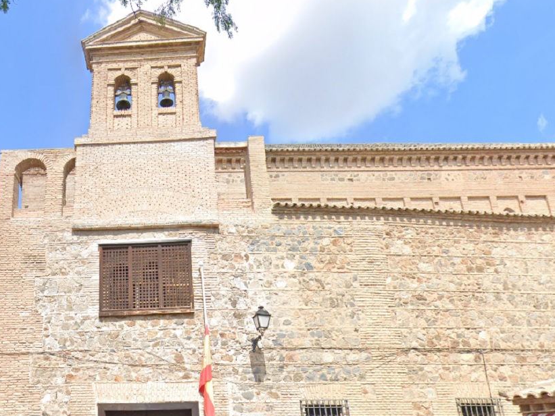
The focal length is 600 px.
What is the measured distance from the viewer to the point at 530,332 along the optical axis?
1090 cm

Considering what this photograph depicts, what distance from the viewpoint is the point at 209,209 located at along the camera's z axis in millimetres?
11102

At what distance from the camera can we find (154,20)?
41.7 ft

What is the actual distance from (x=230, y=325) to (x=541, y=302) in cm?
590

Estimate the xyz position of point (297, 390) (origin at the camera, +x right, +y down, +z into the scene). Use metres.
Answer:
(0.34, 3.02, 9.91)

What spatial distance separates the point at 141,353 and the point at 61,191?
350cm

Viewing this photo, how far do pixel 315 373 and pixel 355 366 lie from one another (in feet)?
2.29

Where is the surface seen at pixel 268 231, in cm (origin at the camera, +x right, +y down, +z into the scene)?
(-16, 43, 1107)

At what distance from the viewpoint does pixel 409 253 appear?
11187mm

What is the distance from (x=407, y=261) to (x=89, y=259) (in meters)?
5.73

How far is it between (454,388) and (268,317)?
3.48 meters

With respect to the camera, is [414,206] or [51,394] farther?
[414,206]

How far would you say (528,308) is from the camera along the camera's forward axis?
36.4ft

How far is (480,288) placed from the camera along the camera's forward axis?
36.5ft

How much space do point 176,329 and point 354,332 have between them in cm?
305

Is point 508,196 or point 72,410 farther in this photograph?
point 508,196

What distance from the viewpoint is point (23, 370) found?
9822mm

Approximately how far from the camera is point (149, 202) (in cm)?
1117

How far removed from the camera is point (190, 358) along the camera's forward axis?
998cm

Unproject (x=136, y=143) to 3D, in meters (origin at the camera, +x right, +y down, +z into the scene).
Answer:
(-2.70, -1.23, 11.73)

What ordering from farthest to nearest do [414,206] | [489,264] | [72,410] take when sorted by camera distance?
[414,206] → [489,264] → [72,410]

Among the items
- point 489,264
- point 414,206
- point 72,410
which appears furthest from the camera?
point 414,206

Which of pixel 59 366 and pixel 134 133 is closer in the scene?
pixel 59 366
